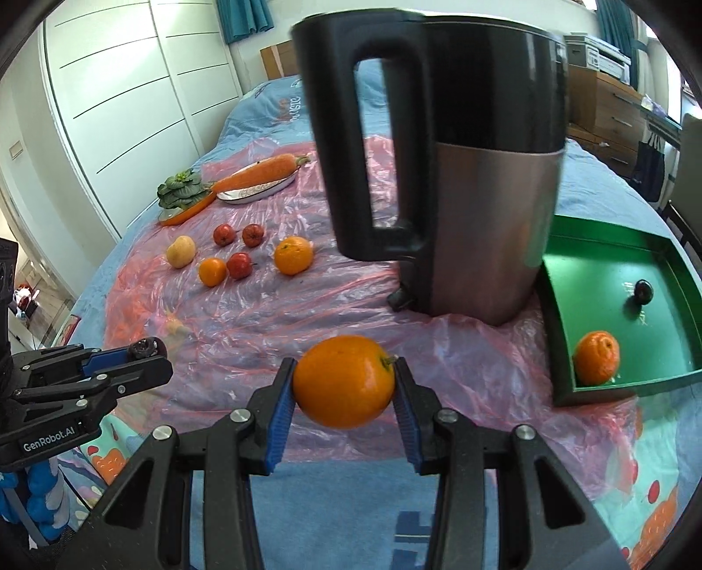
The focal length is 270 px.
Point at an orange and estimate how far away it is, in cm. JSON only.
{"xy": [345, 376], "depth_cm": 9.4}
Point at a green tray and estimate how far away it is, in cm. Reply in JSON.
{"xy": [574, 276], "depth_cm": 21.5}
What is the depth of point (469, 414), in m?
0.16
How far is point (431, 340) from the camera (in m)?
0.19
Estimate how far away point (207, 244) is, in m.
0.40
